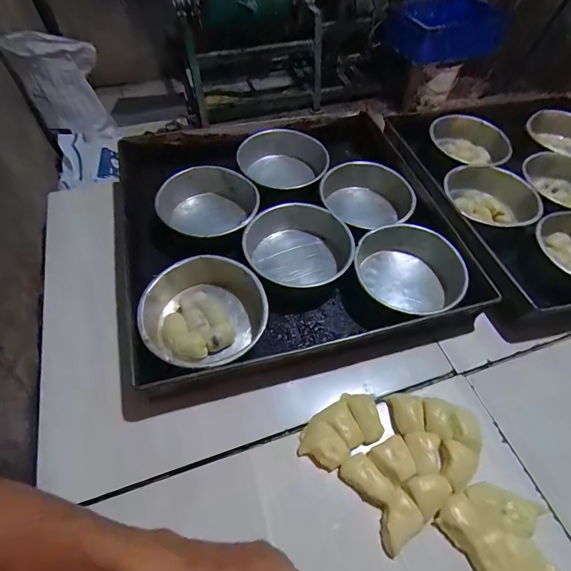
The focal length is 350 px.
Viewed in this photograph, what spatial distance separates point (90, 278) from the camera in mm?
1613

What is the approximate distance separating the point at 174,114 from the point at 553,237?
7.459ft

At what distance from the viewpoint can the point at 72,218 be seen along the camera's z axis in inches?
57.04

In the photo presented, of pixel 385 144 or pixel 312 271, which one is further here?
pixel 385 144

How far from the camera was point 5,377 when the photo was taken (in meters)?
0.874

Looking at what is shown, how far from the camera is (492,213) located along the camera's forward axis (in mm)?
608

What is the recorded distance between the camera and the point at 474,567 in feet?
1.110

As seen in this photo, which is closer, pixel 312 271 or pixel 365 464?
pixel 365 464

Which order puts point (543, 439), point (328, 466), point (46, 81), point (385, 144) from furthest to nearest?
point (46, 81) > point (385, 144) > point (543, 439) > point (328, 466)

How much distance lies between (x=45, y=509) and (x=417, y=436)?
0.358 meters

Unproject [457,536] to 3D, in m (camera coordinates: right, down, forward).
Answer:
(0.168, 0.246, 0.348)

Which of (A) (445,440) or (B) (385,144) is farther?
(B) (385,144)

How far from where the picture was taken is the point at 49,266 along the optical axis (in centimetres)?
152.8

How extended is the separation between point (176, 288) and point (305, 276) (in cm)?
18.9

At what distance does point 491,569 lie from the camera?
1.086ft

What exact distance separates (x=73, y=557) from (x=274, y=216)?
45.5 cm

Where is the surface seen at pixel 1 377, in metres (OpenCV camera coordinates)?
(-0.697, 0.225, 0.870)

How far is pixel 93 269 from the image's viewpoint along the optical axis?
62.55 inches

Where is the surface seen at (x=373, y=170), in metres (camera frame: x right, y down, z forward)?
(0.157, -0.204, 0.628)

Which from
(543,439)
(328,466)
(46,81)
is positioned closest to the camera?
(328,466)

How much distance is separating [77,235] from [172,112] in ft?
3.774

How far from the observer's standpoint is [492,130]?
2.423 feet

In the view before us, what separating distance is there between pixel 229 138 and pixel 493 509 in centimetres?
66.3
